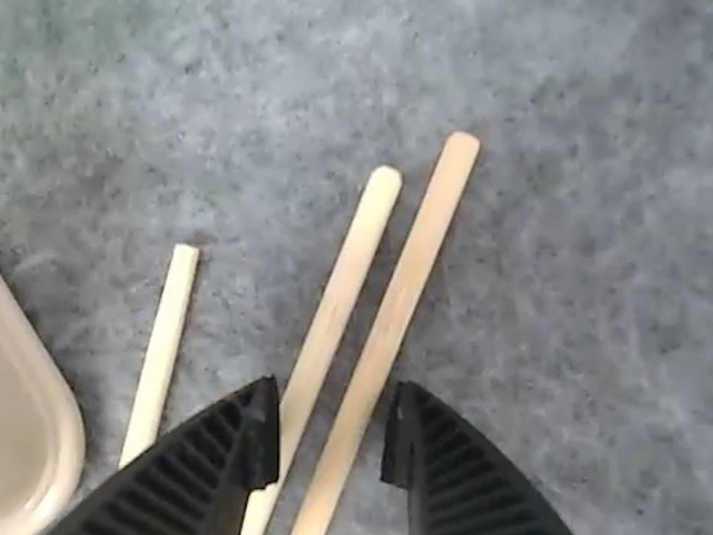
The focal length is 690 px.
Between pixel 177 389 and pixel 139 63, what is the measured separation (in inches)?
2.62

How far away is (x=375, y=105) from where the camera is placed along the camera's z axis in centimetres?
12.8

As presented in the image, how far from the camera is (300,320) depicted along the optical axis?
0.416 ft

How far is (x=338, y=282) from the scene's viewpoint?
124mm

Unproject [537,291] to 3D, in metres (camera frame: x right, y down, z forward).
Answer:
(0.031, 0.004, 0.119)

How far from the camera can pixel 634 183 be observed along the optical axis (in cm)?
11.7

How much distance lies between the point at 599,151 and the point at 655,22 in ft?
0.076

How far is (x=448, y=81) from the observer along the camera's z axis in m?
0.126

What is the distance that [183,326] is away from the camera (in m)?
0.131

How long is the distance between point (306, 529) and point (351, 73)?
0.276 ft

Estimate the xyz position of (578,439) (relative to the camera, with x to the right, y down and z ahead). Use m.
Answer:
(0.037, 0.029, 0.116)

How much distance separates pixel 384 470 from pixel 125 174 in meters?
0.078

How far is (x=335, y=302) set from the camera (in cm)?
12.4

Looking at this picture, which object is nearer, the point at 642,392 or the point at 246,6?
the point at 642,392

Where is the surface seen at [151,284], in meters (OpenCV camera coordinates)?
(-0.041, 0.003, 0.135)

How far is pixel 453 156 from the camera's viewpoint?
12.1 centimetres

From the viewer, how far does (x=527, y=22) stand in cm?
12.4

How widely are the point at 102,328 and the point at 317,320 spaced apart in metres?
0.045

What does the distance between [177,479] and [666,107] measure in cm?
9.8

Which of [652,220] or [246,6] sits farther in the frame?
[246,6]
